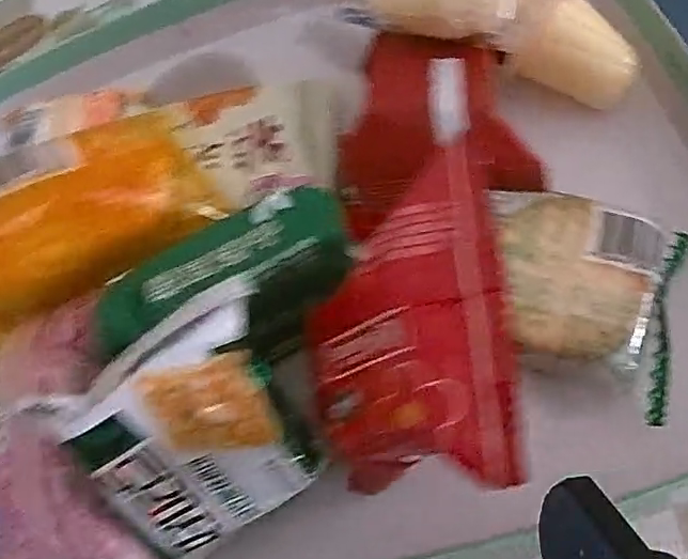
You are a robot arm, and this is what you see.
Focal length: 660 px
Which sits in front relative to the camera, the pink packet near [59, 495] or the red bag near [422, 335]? red bag
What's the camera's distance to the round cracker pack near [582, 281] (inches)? 7.0
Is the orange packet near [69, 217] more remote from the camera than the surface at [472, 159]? Yes
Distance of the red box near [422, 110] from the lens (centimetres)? 19.2
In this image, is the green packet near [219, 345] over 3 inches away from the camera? Yes
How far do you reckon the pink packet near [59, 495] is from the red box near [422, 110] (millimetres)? 156
